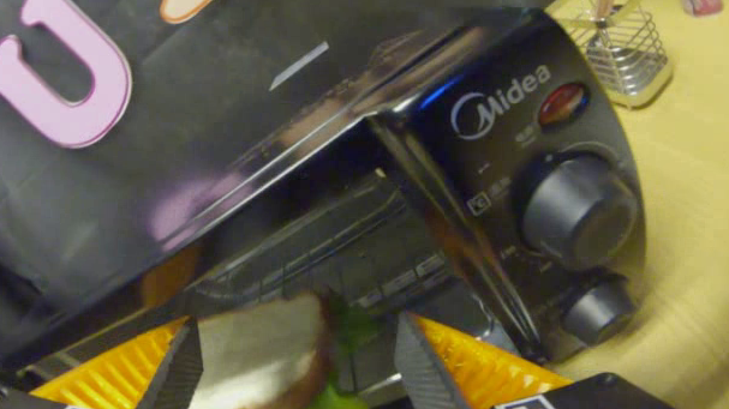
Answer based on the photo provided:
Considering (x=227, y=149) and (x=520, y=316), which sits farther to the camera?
(x=227, y=149)

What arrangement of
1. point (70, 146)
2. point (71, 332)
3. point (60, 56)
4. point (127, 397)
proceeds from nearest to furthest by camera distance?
point (127, 397), point (71, 332), point (60, 56), point (70, 146)

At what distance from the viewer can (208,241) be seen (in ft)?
0.310

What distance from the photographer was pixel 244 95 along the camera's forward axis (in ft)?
1.791

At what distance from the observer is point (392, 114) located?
0.270ft

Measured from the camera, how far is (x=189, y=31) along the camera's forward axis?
1.563ft

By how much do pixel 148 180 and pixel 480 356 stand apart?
2.076 ft

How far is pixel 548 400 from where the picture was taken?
7.6 centimetres

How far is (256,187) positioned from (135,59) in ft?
1.839

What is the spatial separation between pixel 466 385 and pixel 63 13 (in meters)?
0.704

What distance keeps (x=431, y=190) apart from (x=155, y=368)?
0.101m

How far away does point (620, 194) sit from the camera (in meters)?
0.093

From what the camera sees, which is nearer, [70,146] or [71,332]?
[71,332]

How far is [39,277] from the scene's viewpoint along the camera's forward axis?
0.619 meters

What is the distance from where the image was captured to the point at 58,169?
0.550 metres

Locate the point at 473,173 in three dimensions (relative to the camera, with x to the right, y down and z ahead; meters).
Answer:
(0.027, -0.008, 0.093)

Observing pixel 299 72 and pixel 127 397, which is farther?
pixel 299 72

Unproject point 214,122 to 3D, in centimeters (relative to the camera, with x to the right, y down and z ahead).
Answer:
(-23.0, -14.3, 56.2)

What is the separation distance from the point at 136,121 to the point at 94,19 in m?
0.207

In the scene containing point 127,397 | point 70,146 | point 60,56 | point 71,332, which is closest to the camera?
point 127,397

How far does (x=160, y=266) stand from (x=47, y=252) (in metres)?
0.788

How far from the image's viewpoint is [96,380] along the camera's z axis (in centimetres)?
8.2

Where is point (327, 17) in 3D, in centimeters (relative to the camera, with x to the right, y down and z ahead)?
(-4.5, -30.6, 50.2)
